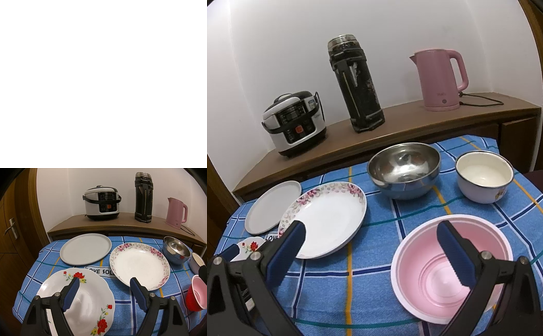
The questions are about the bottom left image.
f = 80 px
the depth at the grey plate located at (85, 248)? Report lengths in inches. 11.5 in
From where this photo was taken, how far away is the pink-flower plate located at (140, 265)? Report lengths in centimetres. 21.3 cm
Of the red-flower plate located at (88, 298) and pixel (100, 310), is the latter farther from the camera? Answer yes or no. no
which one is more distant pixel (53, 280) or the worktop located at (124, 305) pixel (53, 280)
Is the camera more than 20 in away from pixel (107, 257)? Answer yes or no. no
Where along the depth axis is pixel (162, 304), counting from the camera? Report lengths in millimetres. 54 mm
